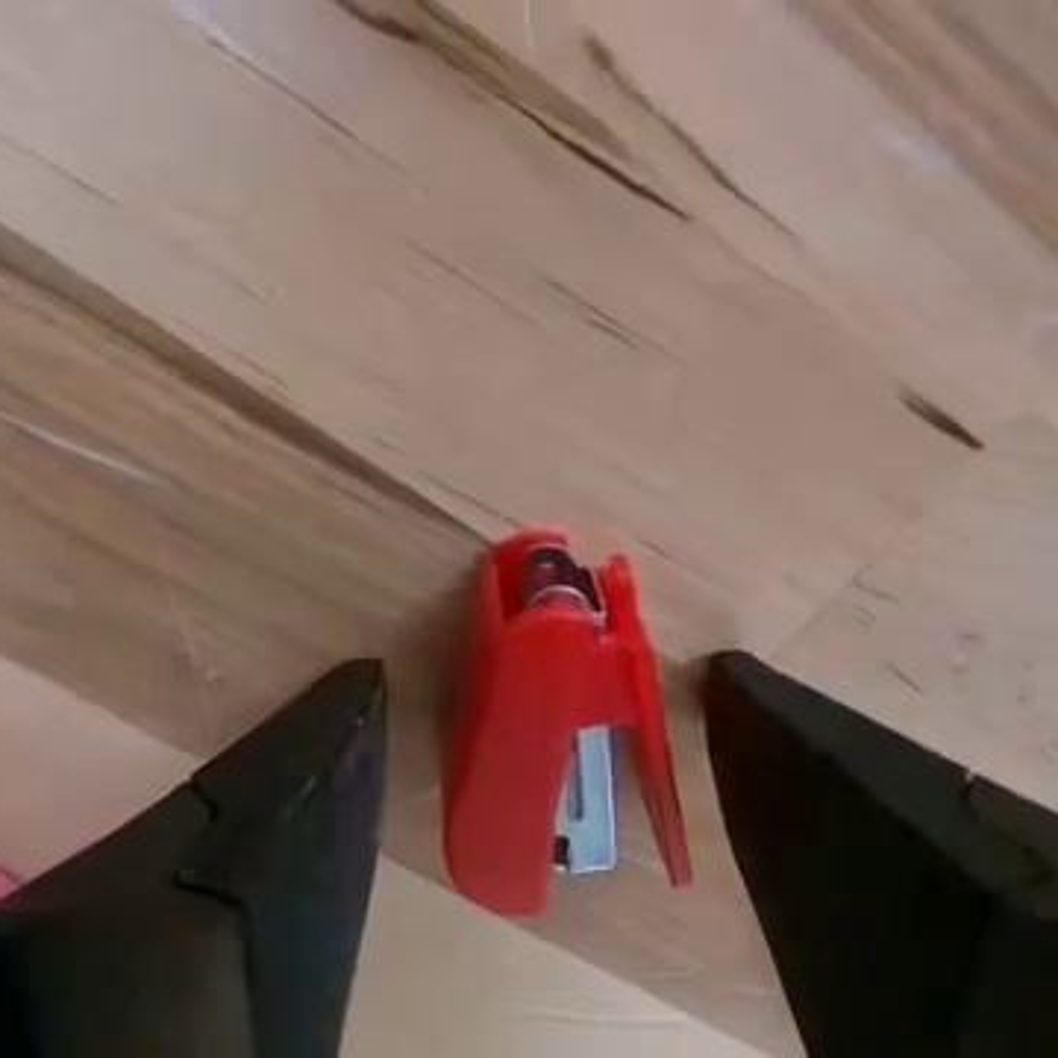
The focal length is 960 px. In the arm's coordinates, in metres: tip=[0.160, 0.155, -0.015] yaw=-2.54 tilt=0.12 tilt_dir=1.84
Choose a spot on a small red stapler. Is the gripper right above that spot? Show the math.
Small red stapler: pixel (551, 721)
Spot straight below the gripper: (567, 694)
Offset right in the image ≈ -0.003 m
Offset up in the image ≈ 0.007 m (as if seen from straight overhead; perspective puts the point's pixel below the landing spot)
Image right, in the arm's axes = (cos(yaw), sin(yaw)) = (cos(-2.54), sin(-2.54)) = (-0.824, -0.566)
Image up, in the arm's axes = (-sin(yaw), cos(yaw)) = (0.566, -0.824)
Move = offset right × image right + offset up × image up = -0.003 × (-0.824, -0.566) + 0.007 × (0.566, -0.824) = (0.006, -0.004) m
Target = tip + move = (0.160, 0.155) + (0.006, -0.004) = (0.166, 0.151) m
Length of the move = √(0.006² + (-0.004)²) = 0.007 m
Lined up (within 0.02 m)? 0.007 < 0.02, so yes
